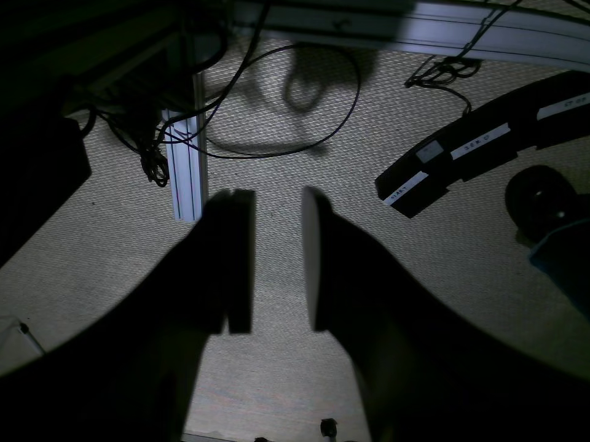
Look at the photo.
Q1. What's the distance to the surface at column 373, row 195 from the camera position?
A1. 75.9 cm

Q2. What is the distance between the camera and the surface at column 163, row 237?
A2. 84.3 cm

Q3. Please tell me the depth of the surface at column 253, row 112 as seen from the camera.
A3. 65.9 cm

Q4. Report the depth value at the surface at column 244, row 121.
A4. 67.0 cm

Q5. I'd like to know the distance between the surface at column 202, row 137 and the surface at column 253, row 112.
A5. 11.8 cm

